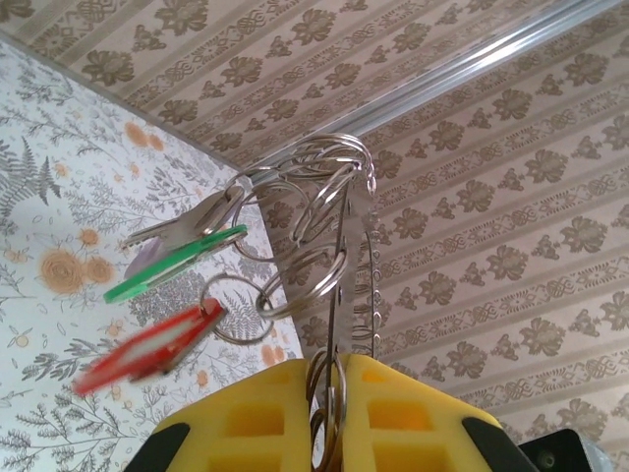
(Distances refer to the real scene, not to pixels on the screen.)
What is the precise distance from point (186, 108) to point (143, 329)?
40.3 cm

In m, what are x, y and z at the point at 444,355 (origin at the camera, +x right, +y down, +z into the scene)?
(0.242, 0.226, 0.726)

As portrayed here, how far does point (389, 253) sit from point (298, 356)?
278mm

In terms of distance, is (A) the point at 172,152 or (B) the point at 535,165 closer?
(A) the point at 172,152

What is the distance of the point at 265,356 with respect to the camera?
647 millimetres

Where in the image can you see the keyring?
(339, 267)

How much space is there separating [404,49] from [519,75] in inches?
9.79

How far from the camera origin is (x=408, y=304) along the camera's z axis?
76.7 cm

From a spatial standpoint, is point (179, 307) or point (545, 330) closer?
point (179, 307)

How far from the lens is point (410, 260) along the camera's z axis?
77.9cm

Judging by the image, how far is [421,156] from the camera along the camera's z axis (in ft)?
2.639

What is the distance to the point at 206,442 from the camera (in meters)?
0.059

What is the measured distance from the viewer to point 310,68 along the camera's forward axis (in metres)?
0.675

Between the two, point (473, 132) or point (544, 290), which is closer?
point (544, 290)

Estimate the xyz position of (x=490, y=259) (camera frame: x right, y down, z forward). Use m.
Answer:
(0.329, 0.043, 0.724)

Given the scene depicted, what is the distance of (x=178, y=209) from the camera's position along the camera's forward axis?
0.591 m

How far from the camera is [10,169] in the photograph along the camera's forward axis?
0.369 meters

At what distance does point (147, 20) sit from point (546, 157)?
703mm
